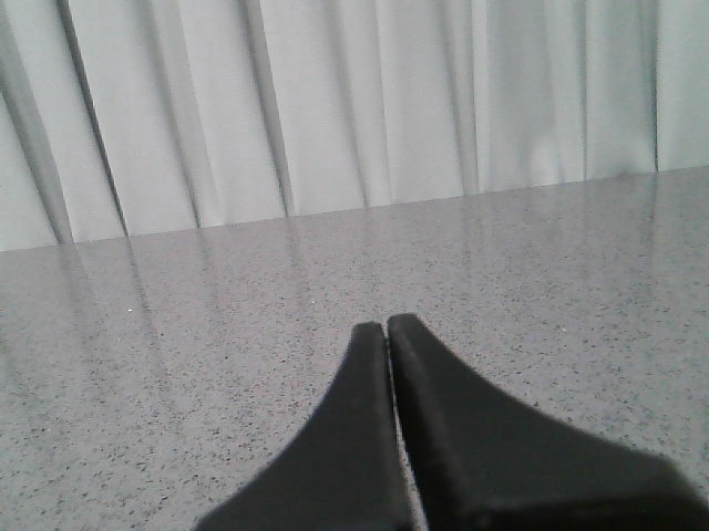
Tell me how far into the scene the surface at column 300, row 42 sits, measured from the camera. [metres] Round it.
0.71 metres or so.

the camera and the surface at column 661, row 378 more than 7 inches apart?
yep

